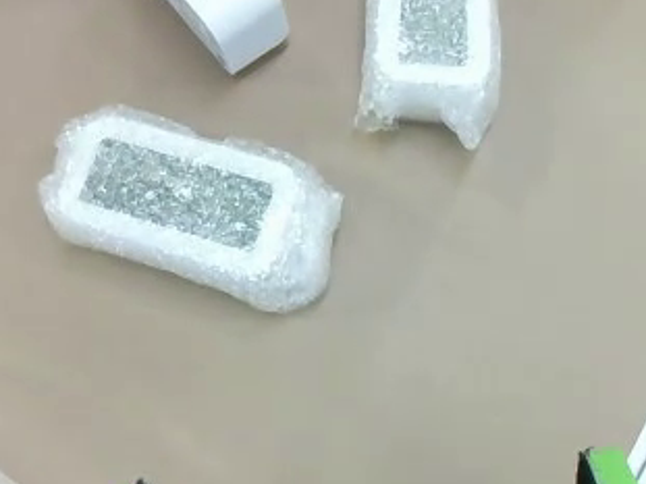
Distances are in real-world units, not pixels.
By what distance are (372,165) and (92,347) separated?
210 millimetres

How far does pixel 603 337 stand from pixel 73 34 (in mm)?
413

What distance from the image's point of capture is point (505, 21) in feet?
1.609

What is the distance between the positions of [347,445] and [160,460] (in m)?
0.113

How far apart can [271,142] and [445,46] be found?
0.126m

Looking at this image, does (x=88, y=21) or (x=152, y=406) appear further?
(x=88, y=21)

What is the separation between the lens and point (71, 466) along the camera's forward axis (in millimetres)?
433

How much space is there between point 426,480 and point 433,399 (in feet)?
0.158

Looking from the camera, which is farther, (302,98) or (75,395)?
(302,98)

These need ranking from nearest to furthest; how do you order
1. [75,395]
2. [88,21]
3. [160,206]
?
[160,206] → [75,395] → [88,21]

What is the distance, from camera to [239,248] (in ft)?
1.338

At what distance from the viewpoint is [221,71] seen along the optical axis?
1.614ft

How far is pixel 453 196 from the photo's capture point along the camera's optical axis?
1.518 ft

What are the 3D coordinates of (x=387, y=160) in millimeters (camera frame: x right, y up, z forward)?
(40, 51, 470)

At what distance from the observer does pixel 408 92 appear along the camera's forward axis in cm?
43.1

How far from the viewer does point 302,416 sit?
434 millimetres

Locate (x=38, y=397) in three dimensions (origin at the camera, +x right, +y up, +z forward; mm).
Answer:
(-180, -97, 444)

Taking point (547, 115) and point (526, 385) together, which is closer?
point (526, 385)

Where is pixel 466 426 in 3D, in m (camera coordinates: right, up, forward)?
(0.085, -0.108, 0.428)

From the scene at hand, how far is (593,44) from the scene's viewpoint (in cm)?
48.4

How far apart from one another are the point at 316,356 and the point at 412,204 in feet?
0.361

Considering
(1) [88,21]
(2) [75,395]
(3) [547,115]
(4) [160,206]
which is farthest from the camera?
(1) [88,21]

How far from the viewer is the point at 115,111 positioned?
436 millimetres
